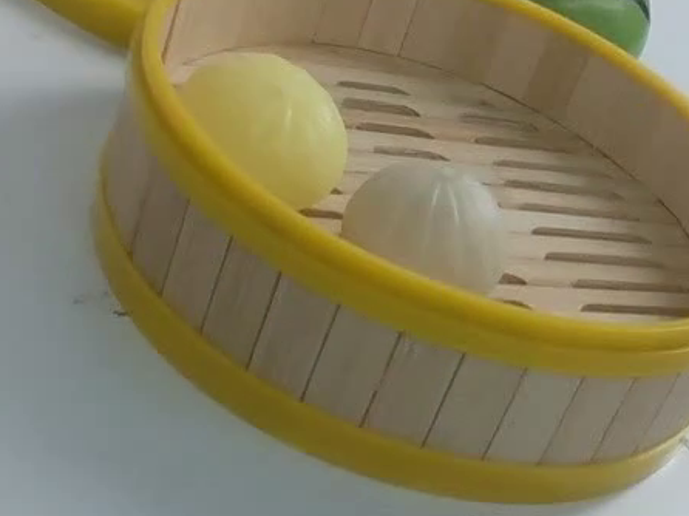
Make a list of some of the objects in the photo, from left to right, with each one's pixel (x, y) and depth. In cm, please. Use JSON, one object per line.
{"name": "yellow ball", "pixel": [268, 115], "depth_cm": 41.9}
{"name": "white ball", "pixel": [436, 221], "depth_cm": 40.8}

